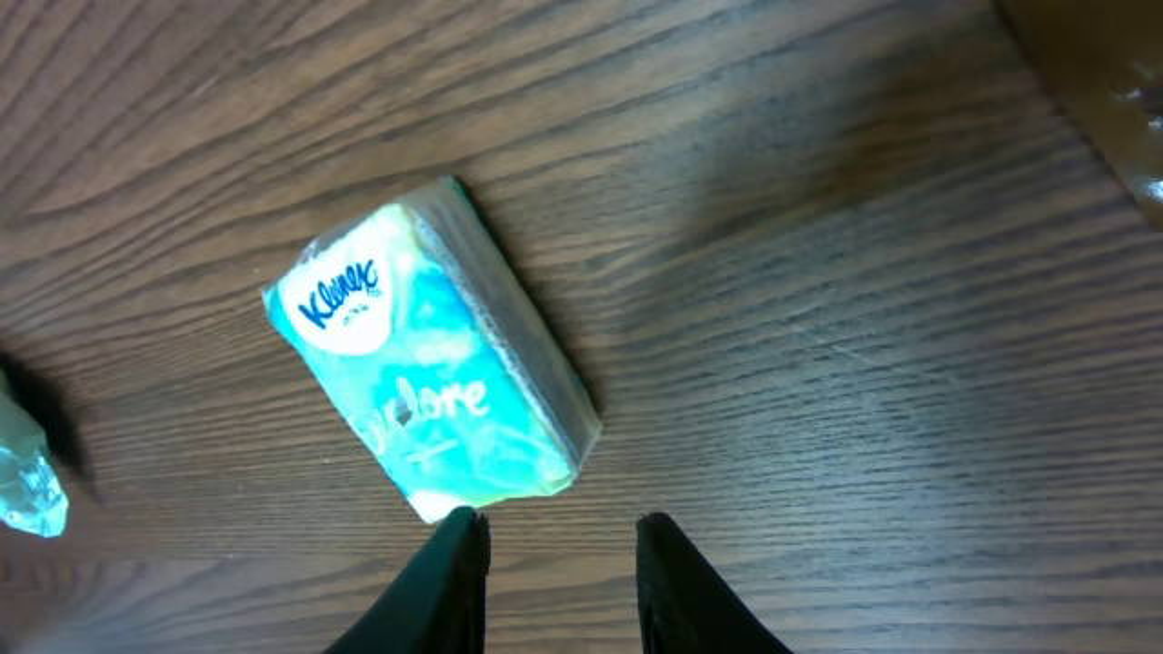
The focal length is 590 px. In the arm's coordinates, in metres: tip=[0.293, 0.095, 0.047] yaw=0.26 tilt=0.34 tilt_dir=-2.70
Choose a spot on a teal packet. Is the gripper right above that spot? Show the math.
Teal packet: at (402, 309)
Where the gripper would land: (655, 363)
Gap right in the picture ~ -0.050 m
Gap up in the picture ~ 0.018 m
Picture right, in the arm's axes = (cos(yaw), sin(yaw)) = (cos(0.26), sin(0.26)) = (0.966, 0.257)
Picture up, in the arm's axes = (-sin(yaw), cos(yaw)) = (-0.257, 0.966)
Move = gap right * picture right + gap up * picture up = -0.050 * (0.966, 0.257) + 0.018 * (-0.257, 0.966) = (-0.053, 0.005) m
Target = tip + move = (0.293, 0.095) + (-0.053, 0.005) = (0.240, 0.100) m
Distance to move = sqrt((-0.053)**2 + 0.005**2) = 0.053 m
Lined up (within 0.02 m)? 0.053 >= 0.02, so no
